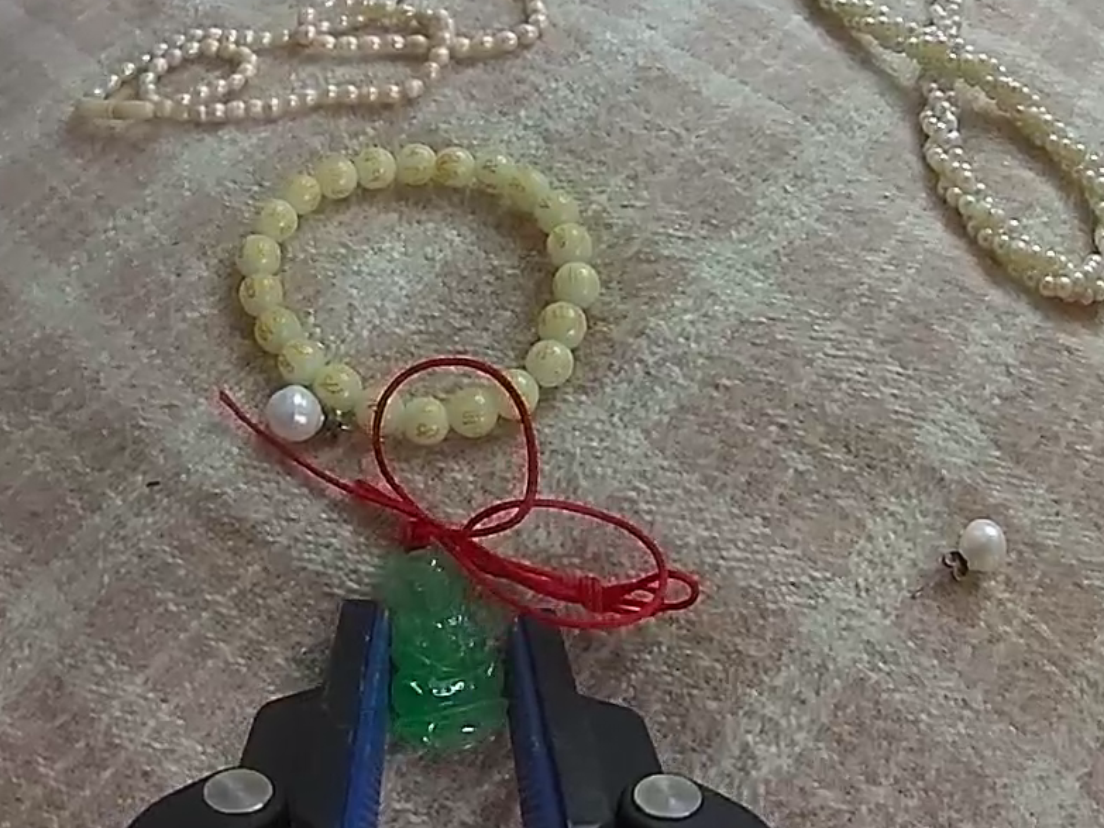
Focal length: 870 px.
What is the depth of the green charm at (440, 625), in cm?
12.4
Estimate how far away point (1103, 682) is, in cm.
10.9
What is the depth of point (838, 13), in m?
0.176
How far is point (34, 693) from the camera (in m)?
0.120
